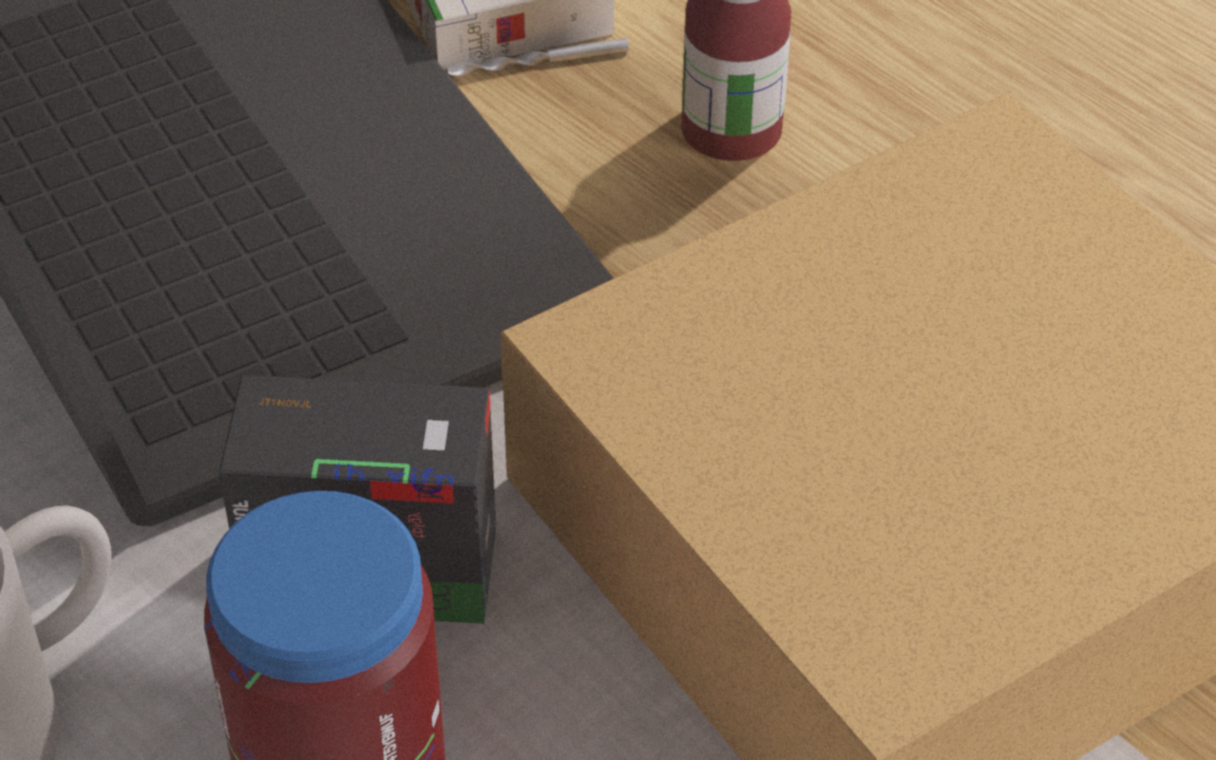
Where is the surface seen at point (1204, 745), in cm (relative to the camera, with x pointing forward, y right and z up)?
(84.6, 20.9, -12.8)

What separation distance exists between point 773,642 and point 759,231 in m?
0.188

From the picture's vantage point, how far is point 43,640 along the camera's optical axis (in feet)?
2.762

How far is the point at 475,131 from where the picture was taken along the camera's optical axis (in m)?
1.039

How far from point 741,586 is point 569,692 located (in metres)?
0.101

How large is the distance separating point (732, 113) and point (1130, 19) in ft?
0.701

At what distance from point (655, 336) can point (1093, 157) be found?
0.284 m

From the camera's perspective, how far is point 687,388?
2.772 ft

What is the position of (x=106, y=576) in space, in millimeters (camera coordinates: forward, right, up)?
(845, -176, -69)

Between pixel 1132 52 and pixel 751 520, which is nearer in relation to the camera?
pixel 751 520

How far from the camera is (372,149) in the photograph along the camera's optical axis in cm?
103.1

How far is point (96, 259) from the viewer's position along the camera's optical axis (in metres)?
0.984

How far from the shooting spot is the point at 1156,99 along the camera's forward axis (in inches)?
42.38

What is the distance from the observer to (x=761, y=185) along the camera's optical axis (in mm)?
1037

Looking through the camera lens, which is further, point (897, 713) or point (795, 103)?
point (795, 103)

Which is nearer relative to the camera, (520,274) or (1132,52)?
(520,274)

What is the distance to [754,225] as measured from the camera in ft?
2.952
